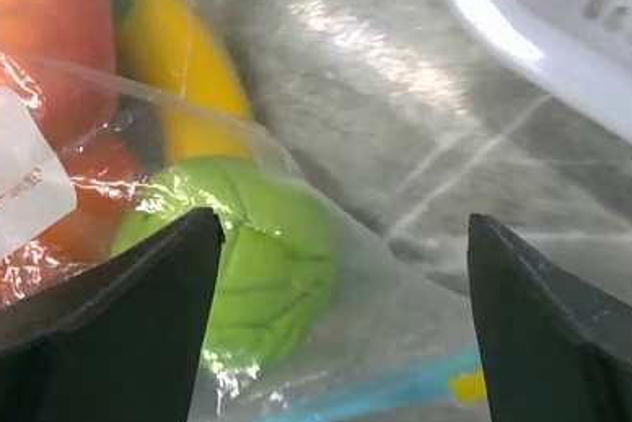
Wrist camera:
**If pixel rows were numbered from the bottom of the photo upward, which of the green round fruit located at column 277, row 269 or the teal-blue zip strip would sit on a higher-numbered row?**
the green round fruit

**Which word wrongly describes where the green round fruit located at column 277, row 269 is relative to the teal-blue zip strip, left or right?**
right

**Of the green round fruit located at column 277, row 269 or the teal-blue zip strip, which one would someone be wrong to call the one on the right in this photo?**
the green round fruit

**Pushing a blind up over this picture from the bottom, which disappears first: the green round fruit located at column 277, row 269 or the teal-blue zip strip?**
the teal-blue zip strip

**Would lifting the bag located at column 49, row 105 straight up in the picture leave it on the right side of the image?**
no

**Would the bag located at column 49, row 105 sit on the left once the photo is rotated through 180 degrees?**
no

